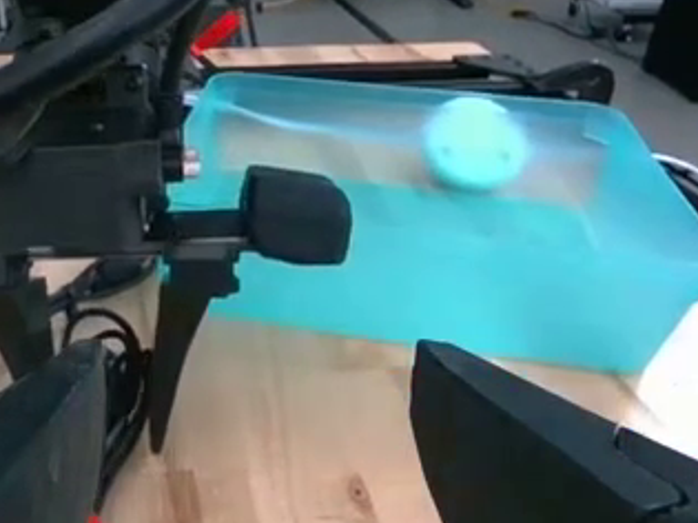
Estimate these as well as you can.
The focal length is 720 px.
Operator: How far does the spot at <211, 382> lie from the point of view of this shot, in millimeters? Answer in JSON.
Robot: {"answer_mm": 313}
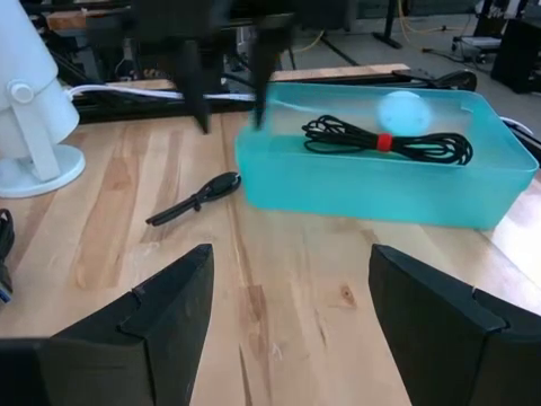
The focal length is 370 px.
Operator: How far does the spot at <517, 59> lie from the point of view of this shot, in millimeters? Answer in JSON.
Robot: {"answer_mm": 2810}
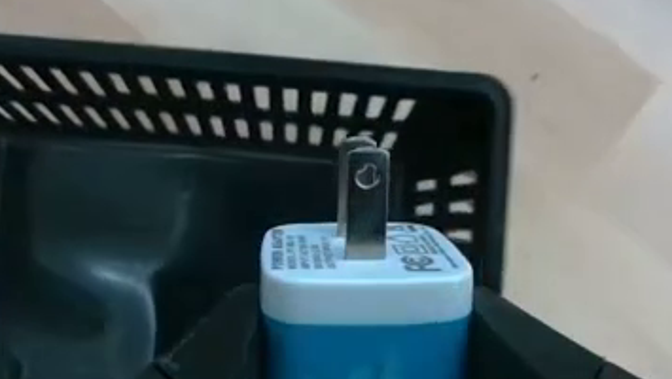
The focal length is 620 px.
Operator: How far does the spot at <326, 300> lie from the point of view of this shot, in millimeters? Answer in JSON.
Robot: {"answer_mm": 85}
